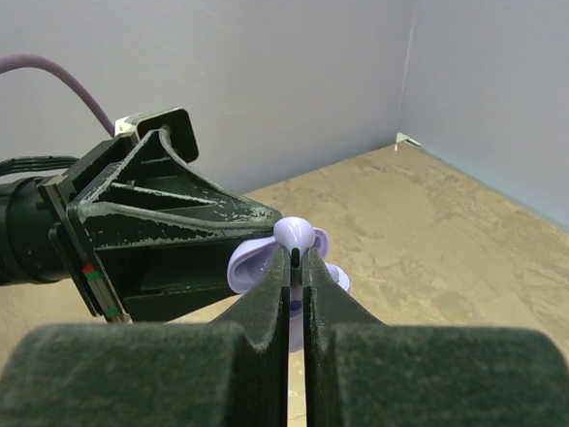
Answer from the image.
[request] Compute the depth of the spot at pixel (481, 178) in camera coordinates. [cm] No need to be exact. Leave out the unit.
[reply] 65
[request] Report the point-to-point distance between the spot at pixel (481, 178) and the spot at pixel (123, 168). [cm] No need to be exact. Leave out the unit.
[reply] 62
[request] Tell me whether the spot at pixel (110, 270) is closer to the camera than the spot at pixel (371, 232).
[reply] yes
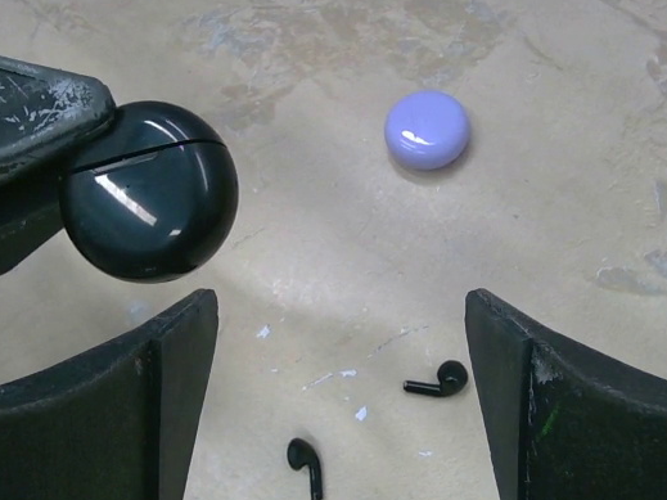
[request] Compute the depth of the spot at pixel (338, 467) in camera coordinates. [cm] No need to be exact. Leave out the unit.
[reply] 26
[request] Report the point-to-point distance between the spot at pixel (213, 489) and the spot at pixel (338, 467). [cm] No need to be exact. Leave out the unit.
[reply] 7
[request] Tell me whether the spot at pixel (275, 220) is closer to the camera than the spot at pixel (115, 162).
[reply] no
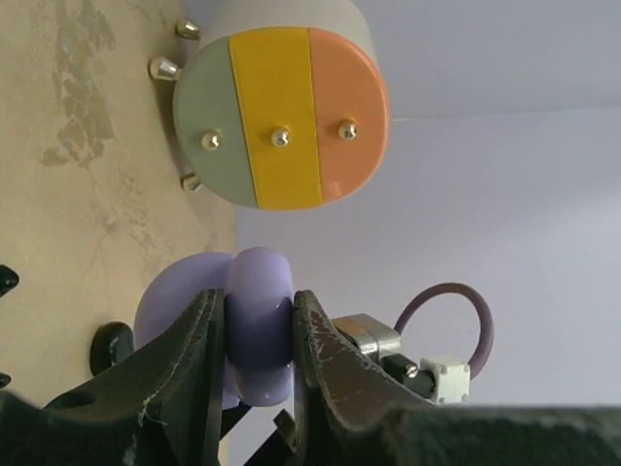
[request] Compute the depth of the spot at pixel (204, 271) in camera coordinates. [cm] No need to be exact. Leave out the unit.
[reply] 16
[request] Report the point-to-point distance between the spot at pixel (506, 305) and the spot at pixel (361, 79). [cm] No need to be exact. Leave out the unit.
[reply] 56
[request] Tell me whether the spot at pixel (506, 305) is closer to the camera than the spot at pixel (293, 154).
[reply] no
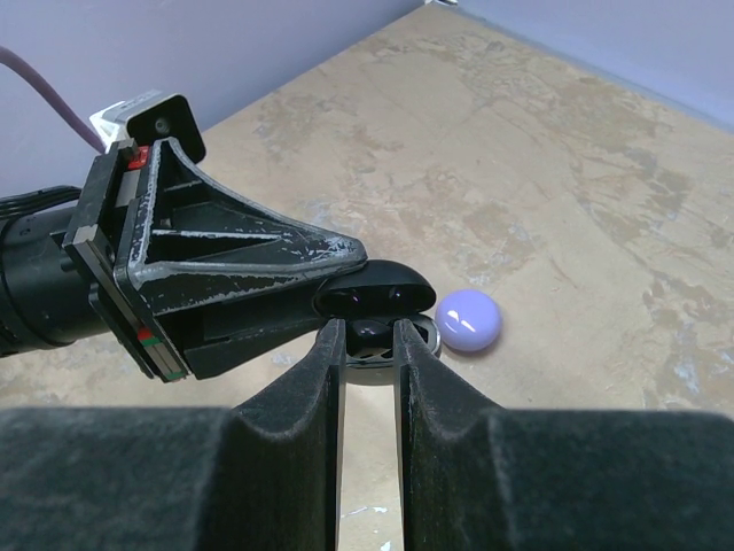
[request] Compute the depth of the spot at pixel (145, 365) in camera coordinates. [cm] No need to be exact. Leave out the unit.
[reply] 17
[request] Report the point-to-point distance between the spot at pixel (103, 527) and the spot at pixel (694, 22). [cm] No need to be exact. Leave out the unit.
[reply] 57
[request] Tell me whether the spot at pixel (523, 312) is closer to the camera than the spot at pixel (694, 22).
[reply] yes
